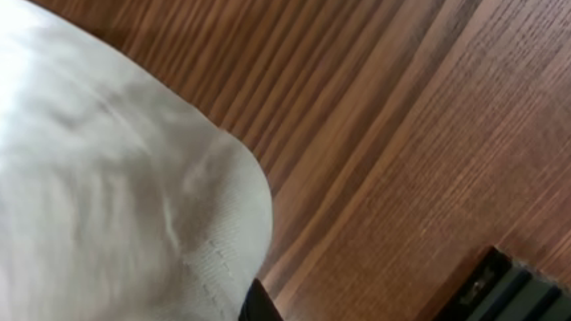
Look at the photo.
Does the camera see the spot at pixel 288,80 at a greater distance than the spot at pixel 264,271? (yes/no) no
